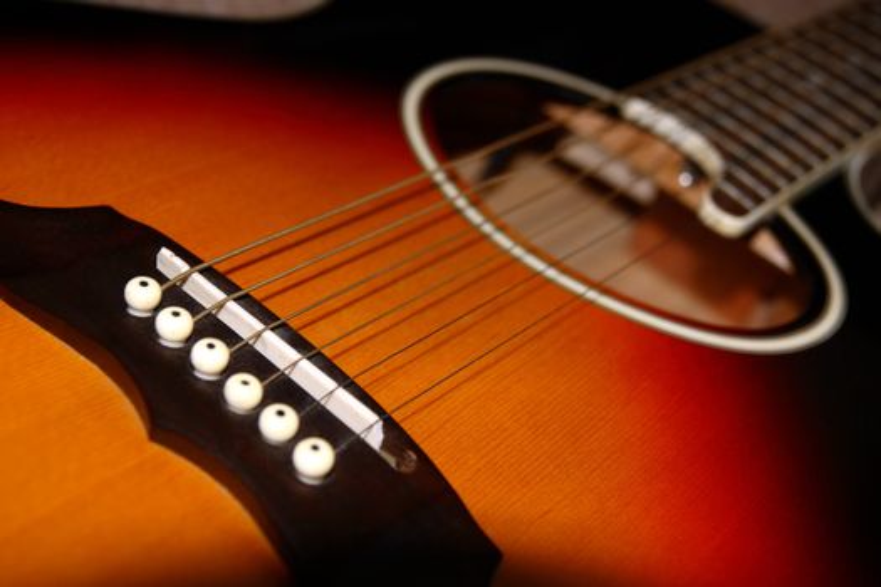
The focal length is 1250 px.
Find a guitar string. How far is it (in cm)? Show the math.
Pixel: (380, 193)
Edge pixels: (161, 287), (604, 103)
Size in the image = √((604 - 161)² + (287 - 103)²) = 480 px
Real size ≈ 13.9 cm
Distance = focal length × real size / size in the image = 1250 × 13.9 / 480 = 36.2 cm
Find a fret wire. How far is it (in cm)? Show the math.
Pixel: (755, 133)
Edge pixels: (690, 93), (821, 161)
Size in the image = √((821 - 690)² + (161 - 93)²) = 148 px
Real size ≈ 4.9 cm
Distance = focal length × real size / size in the image = 1250 × 4.9 / 148 = 41.4 cm
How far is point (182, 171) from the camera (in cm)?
33.2
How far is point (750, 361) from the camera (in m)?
0.342
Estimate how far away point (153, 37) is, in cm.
37.0
